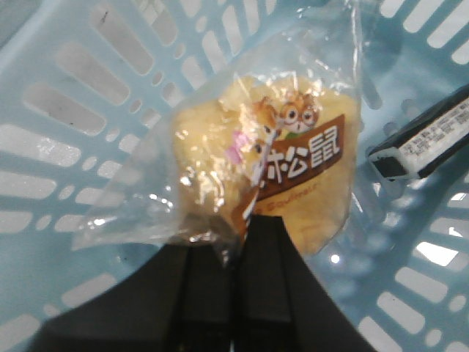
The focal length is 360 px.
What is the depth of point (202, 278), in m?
0.084
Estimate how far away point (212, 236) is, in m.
0.099
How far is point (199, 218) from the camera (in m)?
0.102
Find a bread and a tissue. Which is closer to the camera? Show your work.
Bread: at (297, 165), depth ≈ 13.0 cm
Tissue: at (425, 138), depth ≈ 20.7 cm
Comparison: 13.0 < 20.7
Closer to the camera: bread
